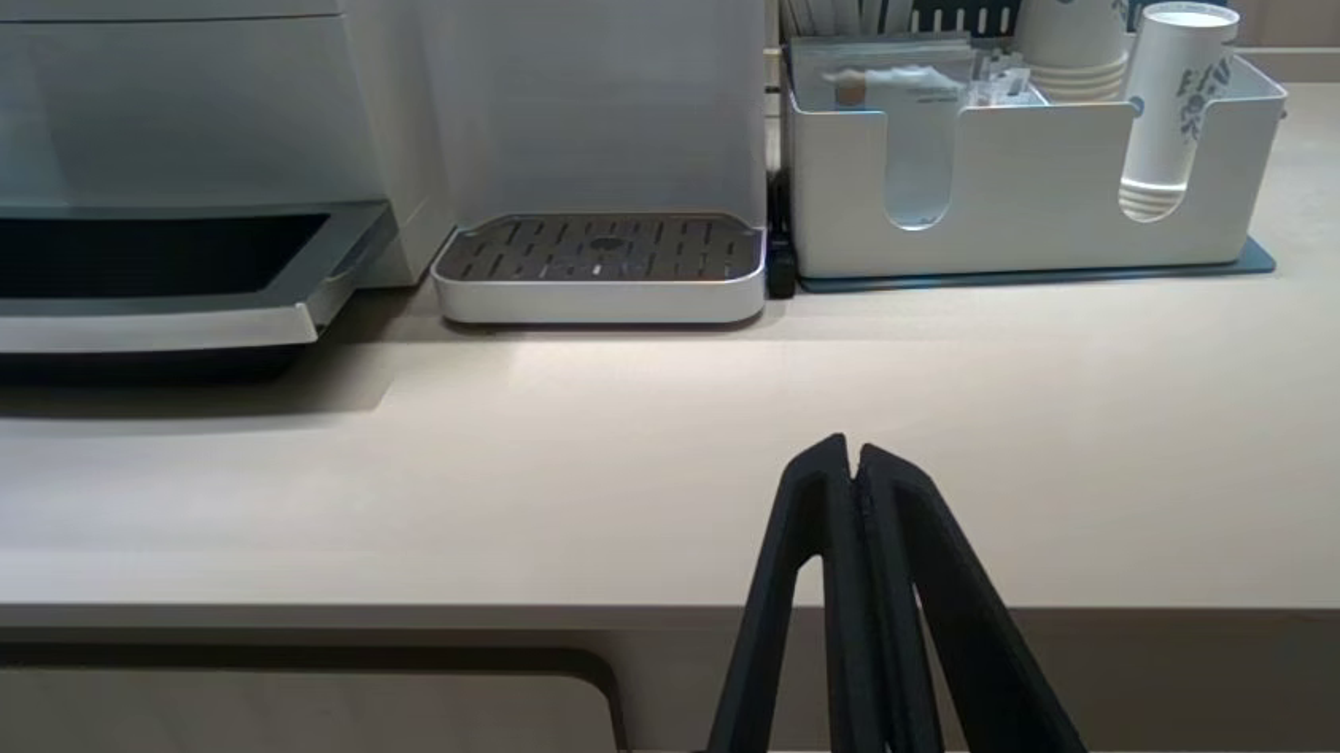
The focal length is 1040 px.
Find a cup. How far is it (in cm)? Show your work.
Pixel: (1183, 29)
Edge pixels: (1127, 87), (1212, 100)
Size in pixels = √((1212 - 1127)² + (100 - 87)²) = 86 px
Real size ≈ 4.7 cm
Depth = focal length × real size / size in pixels = 1040 × 4.7 / 86 = 56.8 cm
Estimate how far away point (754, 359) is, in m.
0.559
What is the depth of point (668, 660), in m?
0.434
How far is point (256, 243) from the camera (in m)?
0.556
